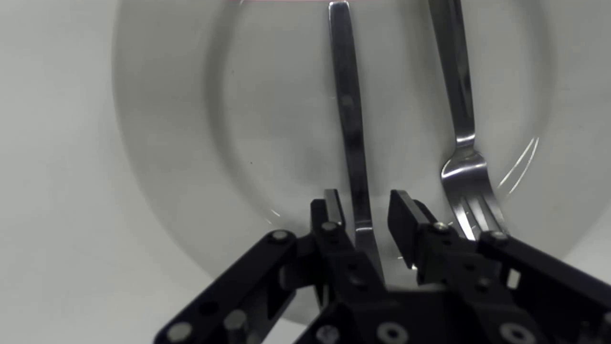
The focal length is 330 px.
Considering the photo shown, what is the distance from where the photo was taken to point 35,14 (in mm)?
169

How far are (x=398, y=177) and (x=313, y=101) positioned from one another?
0.063 m

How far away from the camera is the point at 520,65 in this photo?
170mm

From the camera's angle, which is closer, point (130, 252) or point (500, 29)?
point (500, 29)

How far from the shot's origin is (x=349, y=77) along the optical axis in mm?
169

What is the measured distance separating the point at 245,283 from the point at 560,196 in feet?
0.580

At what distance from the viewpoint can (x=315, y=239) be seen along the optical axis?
0.119m

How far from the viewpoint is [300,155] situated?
179mm

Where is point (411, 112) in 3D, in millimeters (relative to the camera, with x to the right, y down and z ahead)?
(59, -31, 175)

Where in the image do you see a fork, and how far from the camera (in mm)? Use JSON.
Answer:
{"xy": [462, 105], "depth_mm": 166}

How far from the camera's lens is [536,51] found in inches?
6.63

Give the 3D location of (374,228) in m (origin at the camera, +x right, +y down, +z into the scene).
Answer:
(0.043, 0.033, 0.188)

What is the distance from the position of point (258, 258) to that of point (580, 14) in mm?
193

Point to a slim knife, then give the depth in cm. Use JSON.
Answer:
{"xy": [353, 134], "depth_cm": 17.2}

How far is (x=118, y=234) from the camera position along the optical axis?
19.2cm

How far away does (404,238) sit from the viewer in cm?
14.5

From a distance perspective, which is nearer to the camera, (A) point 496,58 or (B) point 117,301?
(A) point 496,58

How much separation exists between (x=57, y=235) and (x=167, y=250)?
6.3 centimetres

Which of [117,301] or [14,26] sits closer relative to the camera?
[14,26]

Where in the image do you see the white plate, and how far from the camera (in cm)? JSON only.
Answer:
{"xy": [166, 119], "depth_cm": 16.4}
